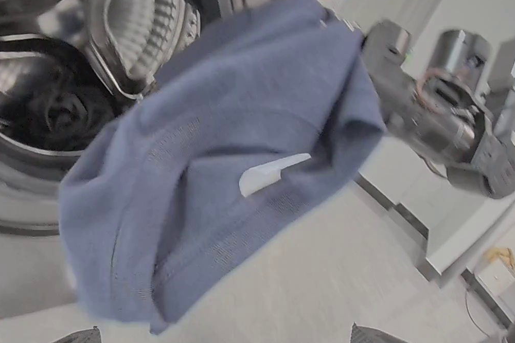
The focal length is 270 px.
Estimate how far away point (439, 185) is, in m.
1.904
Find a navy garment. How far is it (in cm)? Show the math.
Pixel: (222, 153)
Edges: (158, 91), (275, 236)
Size in pixels = sqrt((275 - 158)^2 + (236 - 91)^2) = 186 px
Actual size ≈ 10.0 cm
Depth = focal length * actual size / size in pixels = 270 * 10.0 / 186 = 14.5 cm
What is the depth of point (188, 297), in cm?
14.5
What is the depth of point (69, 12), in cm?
36.4
